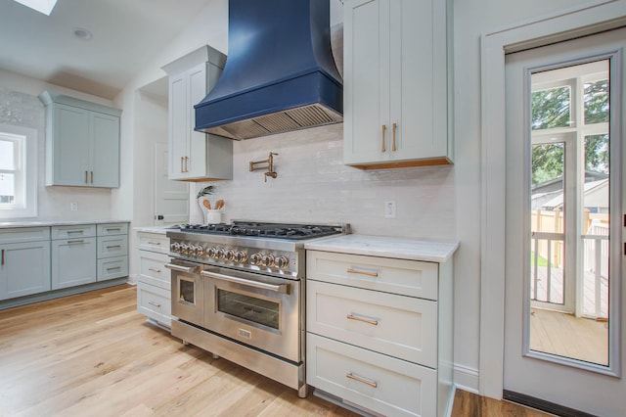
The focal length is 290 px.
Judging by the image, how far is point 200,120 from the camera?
2.50 metres

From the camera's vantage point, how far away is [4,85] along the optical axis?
11.7 feet

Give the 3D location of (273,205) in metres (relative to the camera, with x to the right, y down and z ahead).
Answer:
(-0.37, -0.03, 2.67)

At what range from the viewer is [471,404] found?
1666mm

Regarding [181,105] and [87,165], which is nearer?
[181,105]

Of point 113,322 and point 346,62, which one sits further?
point 113,322

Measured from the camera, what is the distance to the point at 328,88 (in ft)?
6.23

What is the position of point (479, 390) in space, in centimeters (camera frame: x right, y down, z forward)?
(101, 110, 175)

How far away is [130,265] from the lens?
4.24 m

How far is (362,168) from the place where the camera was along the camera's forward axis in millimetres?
2117

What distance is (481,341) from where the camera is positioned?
1757mm

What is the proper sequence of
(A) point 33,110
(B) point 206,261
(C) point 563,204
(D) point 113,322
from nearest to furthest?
(C) point 563,204 → (B) point 206,261 → (D) point 113,322 → (A) point 33,110

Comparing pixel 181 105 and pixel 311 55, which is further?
pixel 181 105

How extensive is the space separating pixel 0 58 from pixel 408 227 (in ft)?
16.1

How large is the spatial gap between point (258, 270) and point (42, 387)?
1555 millimetres

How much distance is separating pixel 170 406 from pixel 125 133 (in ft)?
13.0

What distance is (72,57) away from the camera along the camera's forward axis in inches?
142

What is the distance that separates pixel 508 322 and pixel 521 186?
2.68 feet

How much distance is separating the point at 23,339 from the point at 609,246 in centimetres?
426

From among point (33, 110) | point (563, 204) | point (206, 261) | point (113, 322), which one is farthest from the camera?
point (33, 110)

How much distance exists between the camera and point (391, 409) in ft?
4.69

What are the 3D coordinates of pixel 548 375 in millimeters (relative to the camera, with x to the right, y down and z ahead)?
(1336, 947, 1646)

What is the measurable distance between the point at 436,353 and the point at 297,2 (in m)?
2.41
